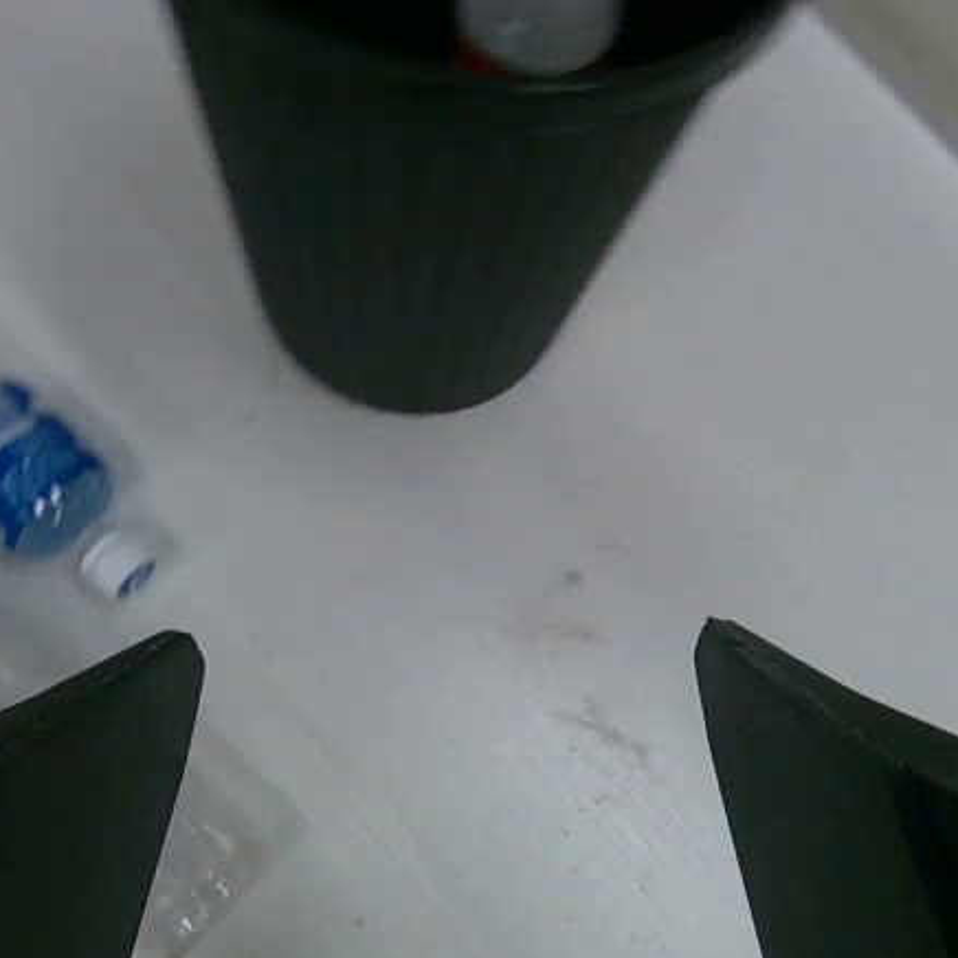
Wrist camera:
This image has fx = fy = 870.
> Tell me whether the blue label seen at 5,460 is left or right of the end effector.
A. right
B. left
B
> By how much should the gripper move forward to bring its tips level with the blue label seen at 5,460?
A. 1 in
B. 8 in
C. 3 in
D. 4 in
B
